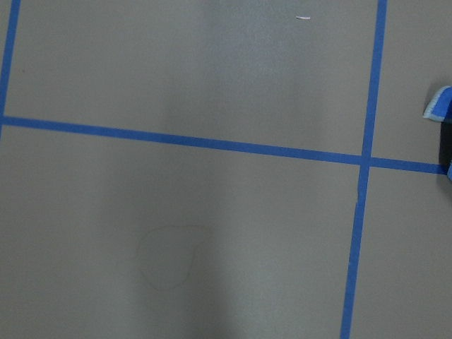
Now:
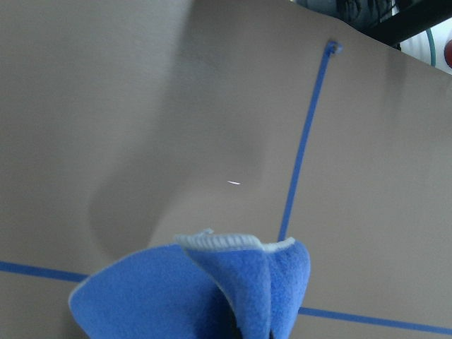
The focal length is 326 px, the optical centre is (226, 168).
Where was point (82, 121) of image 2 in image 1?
out of view
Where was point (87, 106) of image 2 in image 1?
out of view
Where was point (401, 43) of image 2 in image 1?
out of view
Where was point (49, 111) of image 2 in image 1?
out of view
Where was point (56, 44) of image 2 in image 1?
out of view
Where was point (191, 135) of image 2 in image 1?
out of view
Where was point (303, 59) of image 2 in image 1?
out of view
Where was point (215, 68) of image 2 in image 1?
out of view
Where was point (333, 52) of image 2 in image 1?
out of view
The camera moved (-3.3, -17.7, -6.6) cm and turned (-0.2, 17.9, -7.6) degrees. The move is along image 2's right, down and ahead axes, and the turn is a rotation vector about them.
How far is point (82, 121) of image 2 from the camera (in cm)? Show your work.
In image 1: out of view, so can't triangulate
Depth by eye: about 37.4 cm
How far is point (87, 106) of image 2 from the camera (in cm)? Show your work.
In image 1: out of view, so can't triangulate
Depth by eye: about 37.5 cm
